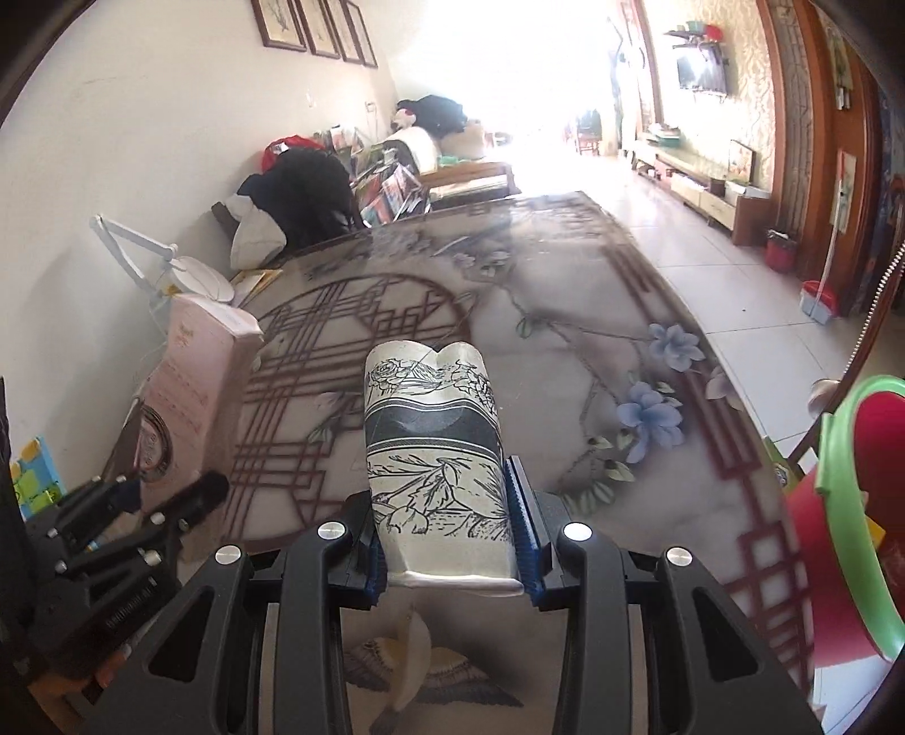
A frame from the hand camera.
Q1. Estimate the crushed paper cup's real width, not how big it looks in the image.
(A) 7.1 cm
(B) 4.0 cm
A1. (B)

